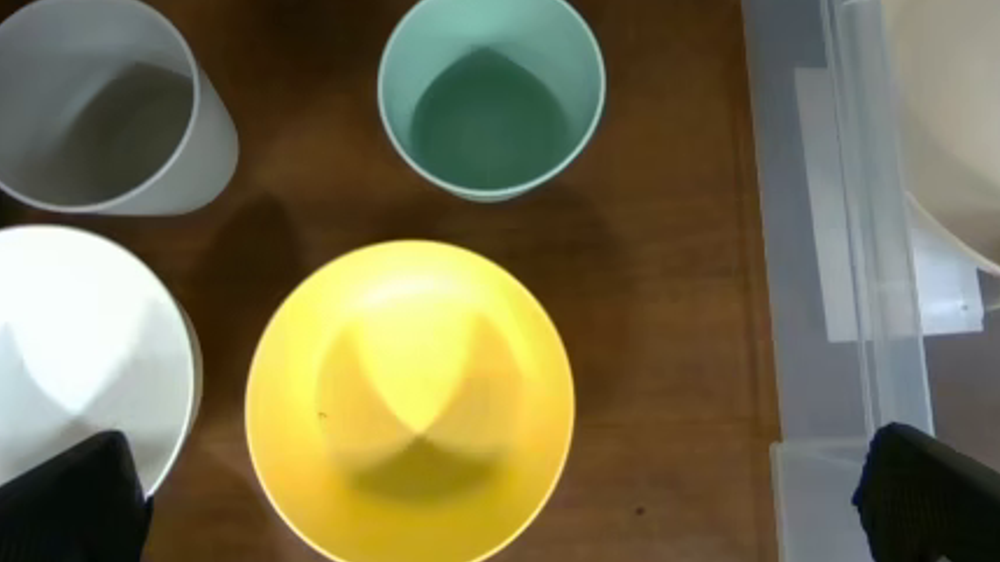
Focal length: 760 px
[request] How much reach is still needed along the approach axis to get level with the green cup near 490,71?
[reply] 9.9 in
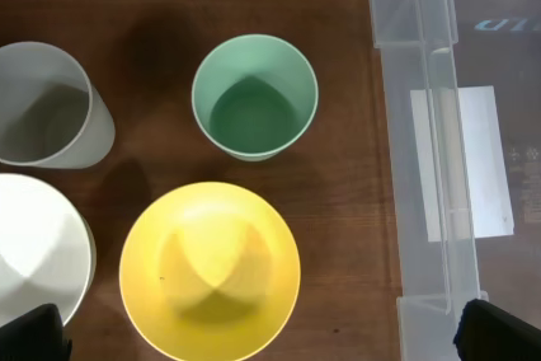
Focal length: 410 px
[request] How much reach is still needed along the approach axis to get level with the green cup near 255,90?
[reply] 10.0 in
